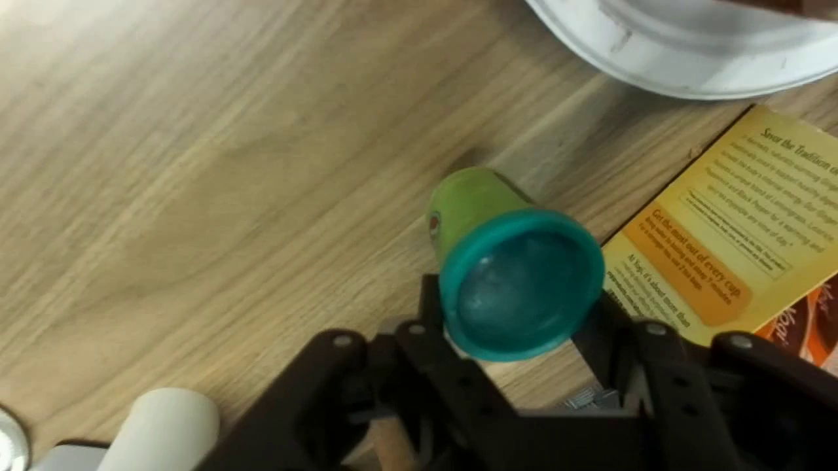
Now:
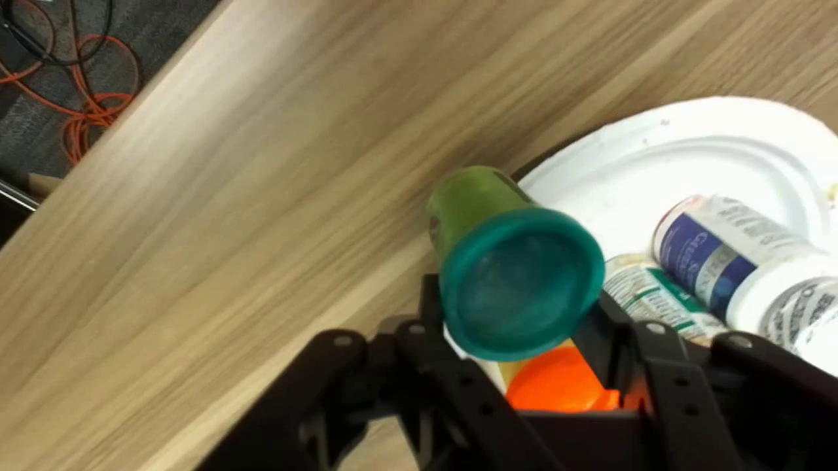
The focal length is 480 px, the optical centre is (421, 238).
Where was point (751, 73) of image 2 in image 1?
out of view
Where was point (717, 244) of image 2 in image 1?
out of view
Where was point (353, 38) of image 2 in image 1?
out of view
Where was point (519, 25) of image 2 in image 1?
out of view
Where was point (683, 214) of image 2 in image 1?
out of view
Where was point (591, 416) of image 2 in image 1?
on the gripper
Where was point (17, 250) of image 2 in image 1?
out of view
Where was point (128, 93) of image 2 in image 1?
out of view
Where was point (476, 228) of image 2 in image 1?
moved
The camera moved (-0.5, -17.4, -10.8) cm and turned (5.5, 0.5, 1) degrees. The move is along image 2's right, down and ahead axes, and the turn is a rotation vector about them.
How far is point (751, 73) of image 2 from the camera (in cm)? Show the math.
In image 1: out of view, so can't triangulate
Estimated depth ≈ 20.8 cm
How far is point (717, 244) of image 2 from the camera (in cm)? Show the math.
In image 1: out of view, so can't triangulate
Estimated depth ≈ 20.0 cm
